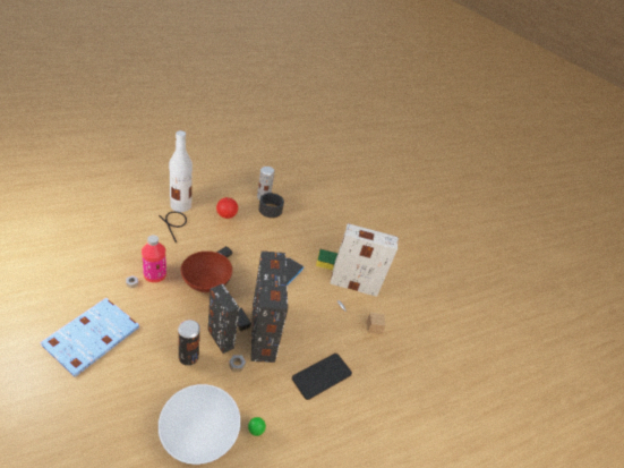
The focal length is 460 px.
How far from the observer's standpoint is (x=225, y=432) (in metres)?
1.072

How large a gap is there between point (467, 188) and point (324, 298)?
101.0 centimetres

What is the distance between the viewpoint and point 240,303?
1374mm

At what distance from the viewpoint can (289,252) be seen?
5.170 ft

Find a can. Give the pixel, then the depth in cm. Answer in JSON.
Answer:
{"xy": [188, 342], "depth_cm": 111.7}

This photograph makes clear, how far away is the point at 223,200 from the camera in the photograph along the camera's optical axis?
5.267 ft

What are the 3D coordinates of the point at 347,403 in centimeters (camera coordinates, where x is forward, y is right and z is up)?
(120.2, 8.9, -44.2)

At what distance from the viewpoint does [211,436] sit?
1067 mm

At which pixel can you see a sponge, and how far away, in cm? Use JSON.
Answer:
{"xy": [326, 258], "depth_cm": 153.8}

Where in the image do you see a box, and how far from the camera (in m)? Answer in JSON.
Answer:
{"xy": [268, 306], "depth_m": 1.087}

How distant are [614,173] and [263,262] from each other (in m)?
2.177

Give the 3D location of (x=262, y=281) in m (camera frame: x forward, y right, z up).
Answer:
(1.141, -0.127, -0.120)

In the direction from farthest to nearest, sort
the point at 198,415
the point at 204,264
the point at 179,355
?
the point at 204,264
the point at 179,355
the point at 198,415

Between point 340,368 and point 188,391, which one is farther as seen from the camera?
point 340,368

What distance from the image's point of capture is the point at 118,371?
44.93 inches

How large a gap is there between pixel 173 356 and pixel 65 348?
0.893 feet

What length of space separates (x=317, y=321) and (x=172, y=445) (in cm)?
53.3

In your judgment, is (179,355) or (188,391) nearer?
(188,391)

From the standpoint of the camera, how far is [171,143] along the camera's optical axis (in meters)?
1.930

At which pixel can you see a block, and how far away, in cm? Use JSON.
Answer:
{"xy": [376, 323], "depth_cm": 136.2}

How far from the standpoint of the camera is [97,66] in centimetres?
232.9
